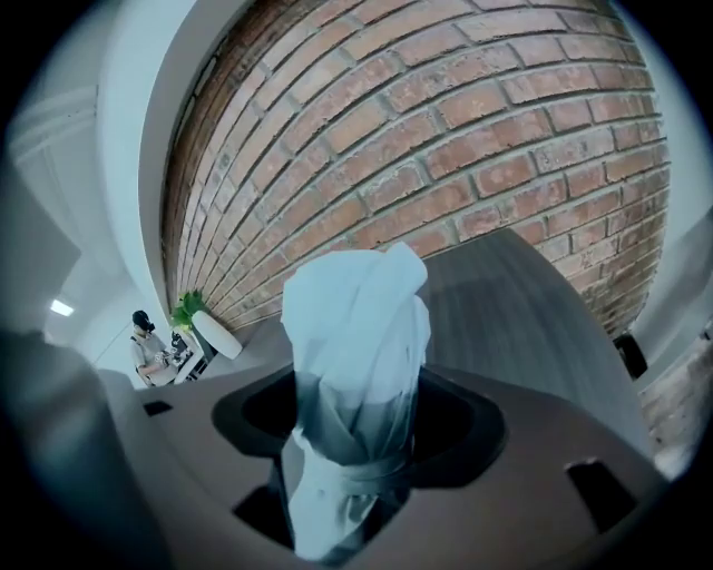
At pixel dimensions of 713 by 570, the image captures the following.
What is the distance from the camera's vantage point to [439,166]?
0.224 meters

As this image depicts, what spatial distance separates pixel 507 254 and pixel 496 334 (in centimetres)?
13.7

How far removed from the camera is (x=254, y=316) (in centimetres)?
70.4

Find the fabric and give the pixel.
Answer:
(357, 346)

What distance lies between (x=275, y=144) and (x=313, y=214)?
16.8cm

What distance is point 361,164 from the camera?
10.06 inches

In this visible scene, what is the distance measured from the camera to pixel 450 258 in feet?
0.897

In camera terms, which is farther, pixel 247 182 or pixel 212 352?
pixel 212 352

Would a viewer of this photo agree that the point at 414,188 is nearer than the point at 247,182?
Yes

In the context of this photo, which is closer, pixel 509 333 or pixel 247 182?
pixel 509 333

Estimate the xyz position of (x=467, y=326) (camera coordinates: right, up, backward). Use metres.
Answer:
(0.125, -0.051, -0.167)

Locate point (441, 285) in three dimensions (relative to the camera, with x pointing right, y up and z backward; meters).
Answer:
(0.130, -0.006, -0.241)

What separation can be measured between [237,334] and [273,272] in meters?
0.524

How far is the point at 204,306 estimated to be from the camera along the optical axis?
3.013ft

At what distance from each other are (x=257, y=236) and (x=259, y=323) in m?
0.406

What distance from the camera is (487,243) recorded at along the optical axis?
241mm

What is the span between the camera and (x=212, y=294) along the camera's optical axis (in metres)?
0.749

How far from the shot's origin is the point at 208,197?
1.253ft
